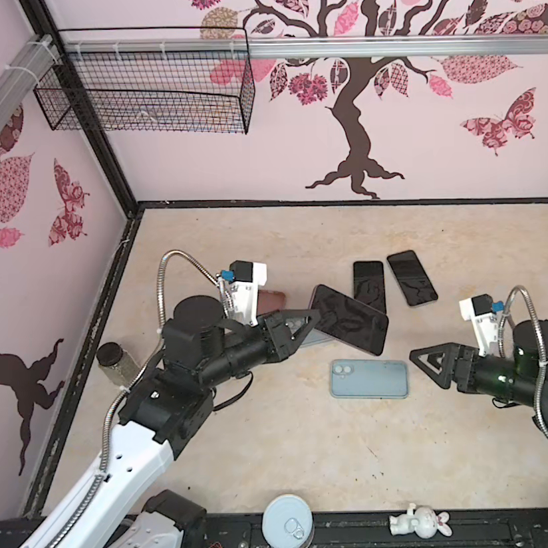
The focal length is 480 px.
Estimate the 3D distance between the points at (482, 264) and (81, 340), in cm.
90.6
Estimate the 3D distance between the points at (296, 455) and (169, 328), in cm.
42.6
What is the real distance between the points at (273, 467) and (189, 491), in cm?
14.4
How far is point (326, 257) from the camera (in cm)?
113.3
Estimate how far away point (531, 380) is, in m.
0.63
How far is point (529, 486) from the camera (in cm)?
81.6
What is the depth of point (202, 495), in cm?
80.7
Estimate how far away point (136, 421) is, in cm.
52.0
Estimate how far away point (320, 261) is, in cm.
112.7
